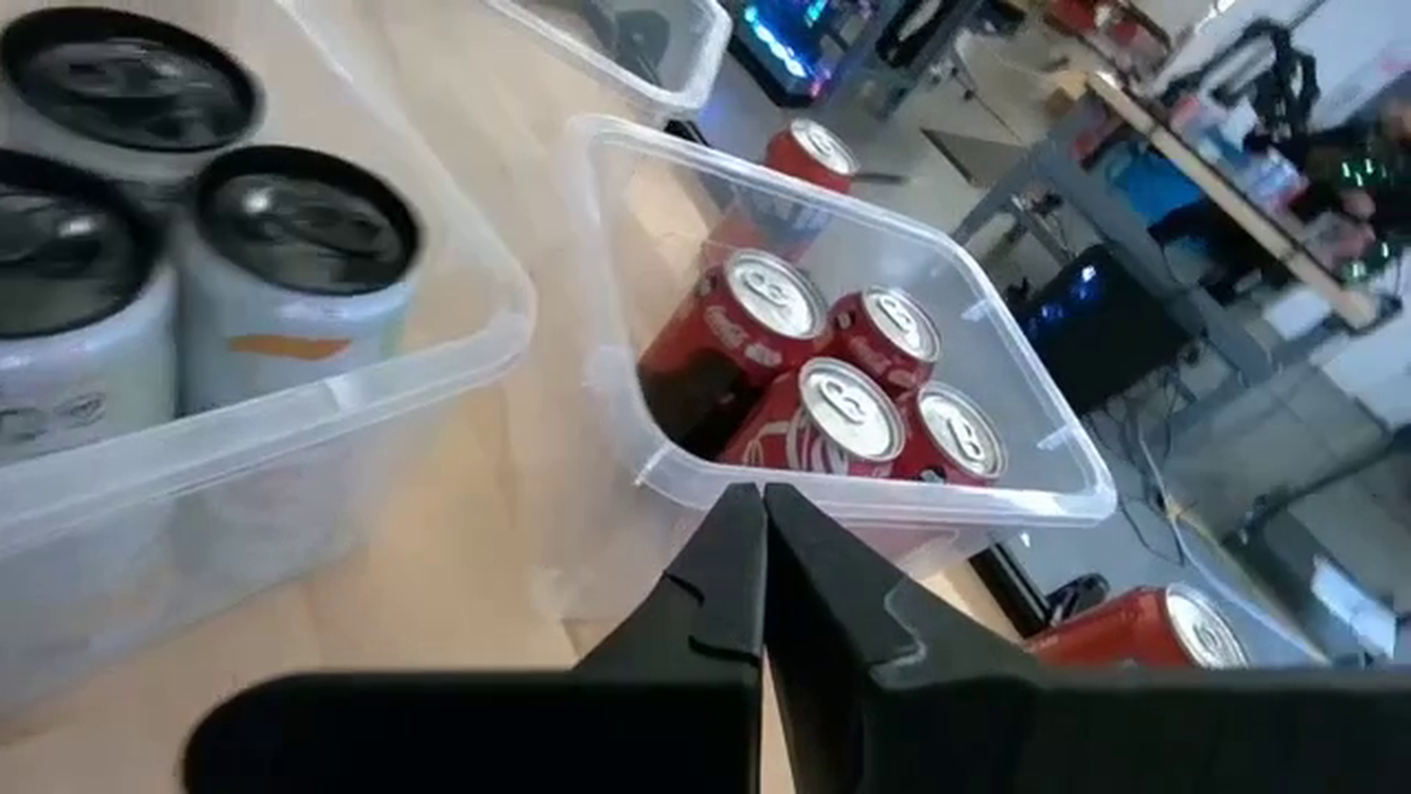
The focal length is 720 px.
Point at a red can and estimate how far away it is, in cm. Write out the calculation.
Position in the image: (741, 334)
Opposite edges: (683, 303), (766, 385)
Size in pixels = sqrt((766 - 683)**2 + (385 - 303)**2) = 117 px
True size ~ 5.5 cm
Distance from the camera = focal length * true size / size in pixels = 720 * 5.5 / 117 = 33.8 cm
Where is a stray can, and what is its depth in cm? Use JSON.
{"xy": [1154, 629], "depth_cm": 34.5}
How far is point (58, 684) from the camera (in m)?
0.22
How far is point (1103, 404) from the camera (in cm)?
268.9
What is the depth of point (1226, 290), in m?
2.52
